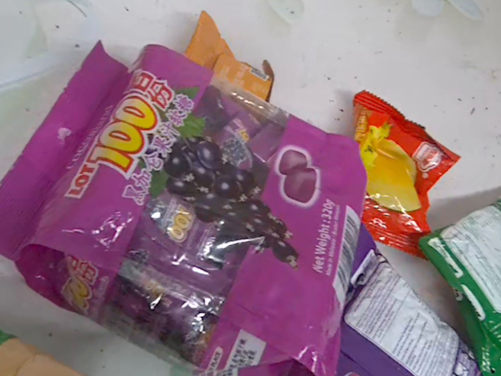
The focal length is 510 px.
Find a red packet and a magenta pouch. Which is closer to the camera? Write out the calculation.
Red packet: pixel (406, 159), depth: about 35.8 cm
Magenta pouch: pixel (172, 207), depth: about 23.3 cm
Comparison: 23.3 < 35.8
Closer: magenta pouch
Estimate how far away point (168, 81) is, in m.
0.275
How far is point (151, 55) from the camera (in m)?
0.285
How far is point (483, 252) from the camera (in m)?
0.328
